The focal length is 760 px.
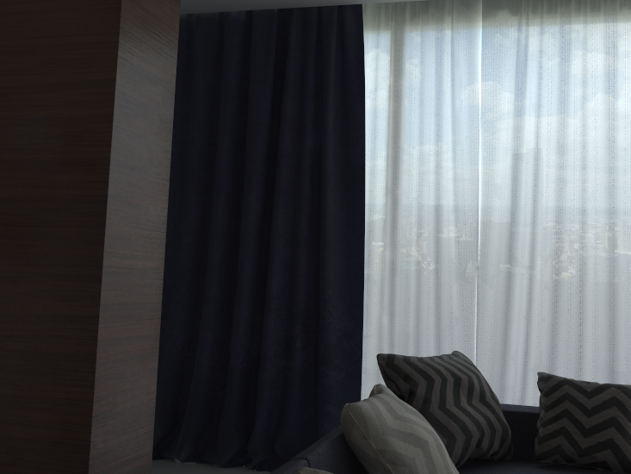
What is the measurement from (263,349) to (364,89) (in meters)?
1.52

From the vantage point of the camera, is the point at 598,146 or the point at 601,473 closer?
the point at 601,473

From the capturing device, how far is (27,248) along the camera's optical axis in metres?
2.76

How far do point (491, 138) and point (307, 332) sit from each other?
144 centimetres

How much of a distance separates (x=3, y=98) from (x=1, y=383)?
1.03 metres

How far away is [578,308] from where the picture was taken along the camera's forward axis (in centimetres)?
383

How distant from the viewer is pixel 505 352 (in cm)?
387

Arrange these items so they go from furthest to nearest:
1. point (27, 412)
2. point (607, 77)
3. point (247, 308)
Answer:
point (247, 308)
point (607, 77)
point (27, 412)

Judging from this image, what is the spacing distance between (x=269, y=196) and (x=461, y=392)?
1.74 meters

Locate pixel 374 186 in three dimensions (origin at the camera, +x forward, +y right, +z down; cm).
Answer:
(416, 33, -28)

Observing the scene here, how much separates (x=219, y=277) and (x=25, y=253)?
1.62m

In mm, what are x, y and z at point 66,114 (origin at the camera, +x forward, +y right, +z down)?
(2755, -899, -445)

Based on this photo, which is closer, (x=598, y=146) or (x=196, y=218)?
(x=598, y=146)

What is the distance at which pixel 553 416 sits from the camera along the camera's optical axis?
3.10m

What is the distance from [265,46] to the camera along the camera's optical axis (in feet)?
14.2

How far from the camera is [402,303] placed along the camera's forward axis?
13.4 feet

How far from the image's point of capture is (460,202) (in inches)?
159

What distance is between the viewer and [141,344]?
2951mm

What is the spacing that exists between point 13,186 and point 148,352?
31.7 inches

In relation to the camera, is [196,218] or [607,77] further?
[196,218]

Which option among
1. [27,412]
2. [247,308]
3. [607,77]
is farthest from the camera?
[247,308]

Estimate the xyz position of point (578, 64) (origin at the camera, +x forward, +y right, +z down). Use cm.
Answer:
(393, 138, -91)

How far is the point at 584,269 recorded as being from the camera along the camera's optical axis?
383 centimetres
